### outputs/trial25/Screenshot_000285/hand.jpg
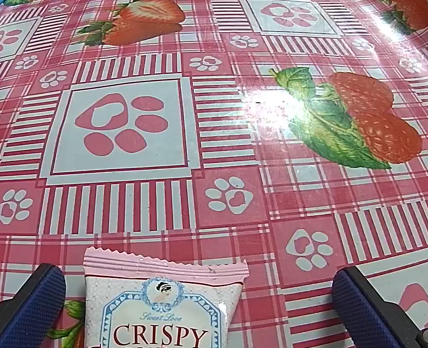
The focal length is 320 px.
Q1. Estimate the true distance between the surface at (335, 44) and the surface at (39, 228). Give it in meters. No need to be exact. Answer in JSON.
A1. {"value_m": 0.22}

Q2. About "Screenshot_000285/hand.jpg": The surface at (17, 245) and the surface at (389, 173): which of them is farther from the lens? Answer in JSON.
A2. {"value": "surface at (389, 173)"}

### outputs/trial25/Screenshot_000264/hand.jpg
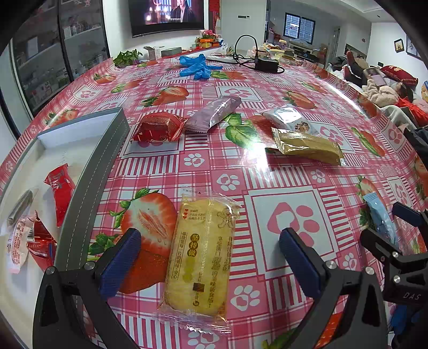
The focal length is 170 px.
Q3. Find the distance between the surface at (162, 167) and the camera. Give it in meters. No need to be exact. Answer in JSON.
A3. {"value_m": 0.15}

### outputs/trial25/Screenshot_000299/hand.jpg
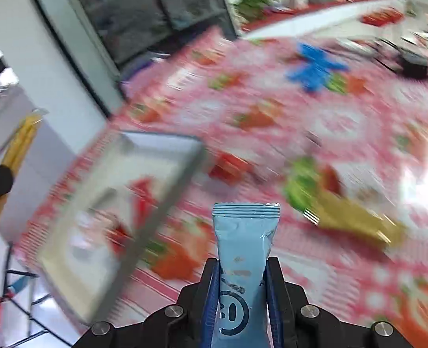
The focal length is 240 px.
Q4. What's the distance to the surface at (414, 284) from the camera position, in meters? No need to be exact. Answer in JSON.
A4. {"value_m": 0.14}

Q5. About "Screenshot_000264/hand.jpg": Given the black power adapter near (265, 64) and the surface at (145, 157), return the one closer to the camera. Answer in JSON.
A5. {"value": "surface at (145, 157)"}

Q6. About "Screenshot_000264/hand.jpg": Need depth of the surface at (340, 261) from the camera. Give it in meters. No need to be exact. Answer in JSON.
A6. {"value_m": 0.09}

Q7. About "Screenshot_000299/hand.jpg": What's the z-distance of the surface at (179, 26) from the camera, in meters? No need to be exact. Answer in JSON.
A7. {"value_m": 1.45}

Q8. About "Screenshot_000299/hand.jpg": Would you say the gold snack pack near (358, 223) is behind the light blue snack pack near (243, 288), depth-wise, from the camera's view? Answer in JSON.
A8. {"value": true}

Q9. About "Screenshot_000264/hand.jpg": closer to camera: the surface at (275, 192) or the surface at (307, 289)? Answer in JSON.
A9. {"value": "surface at (307, 289)"}

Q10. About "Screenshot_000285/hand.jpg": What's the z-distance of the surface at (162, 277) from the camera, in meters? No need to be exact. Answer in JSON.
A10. {"value_m": 0.10}

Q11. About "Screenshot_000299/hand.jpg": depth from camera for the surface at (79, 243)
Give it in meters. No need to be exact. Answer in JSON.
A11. {"value_m": 0.31}

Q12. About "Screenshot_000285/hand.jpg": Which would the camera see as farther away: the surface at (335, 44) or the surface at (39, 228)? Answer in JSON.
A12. {"value": "surface at (335, 44)"}

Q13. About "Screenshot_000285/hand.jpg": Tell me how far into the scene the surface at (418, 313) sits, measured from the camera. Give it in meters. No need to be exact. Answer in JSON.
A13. {"value_m": 0.10}

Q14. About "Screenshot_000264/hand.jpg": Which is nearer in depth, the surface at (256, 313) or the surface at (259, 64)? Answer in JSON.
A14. {"value": "surface at (256, 313)"}

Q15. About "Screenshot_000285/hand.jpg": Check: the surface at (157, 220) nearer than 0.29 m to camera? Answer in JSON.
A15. {"value": true}

